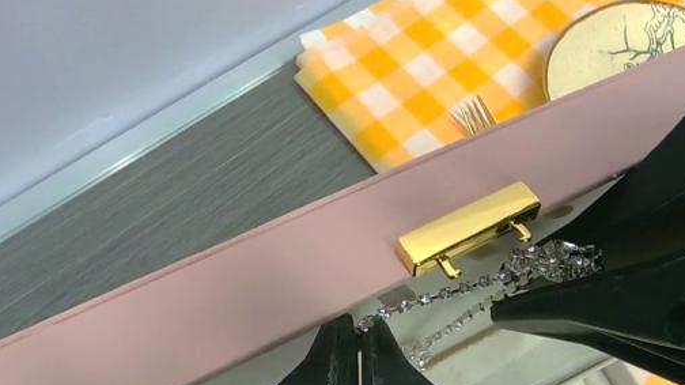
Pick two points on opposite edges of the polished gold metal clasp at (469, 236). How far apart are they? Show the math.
Real size ≈ 3.3 cm
Edge pixels: (408, 268), (538, 202)
Apparent size = √((538 − 408)² + (268 − 202)²) = 146 px
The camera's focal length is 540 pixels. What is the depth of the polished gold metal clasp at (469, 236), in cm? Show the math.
Distance = focal length × real size ÷ apparent size = 540 × 3.3 ÷ 146 = 12.2 cm
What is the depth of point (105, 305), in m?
0.114
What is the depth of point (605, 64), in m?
0.429
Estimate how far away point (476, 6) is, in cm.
44.8
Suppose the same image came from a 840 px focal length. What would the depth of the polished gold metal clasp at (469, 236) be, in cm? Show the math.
Distance = focal length × real size ÷ apparent size = 840 × 3.3 ÷ 146 = 19.0 cm
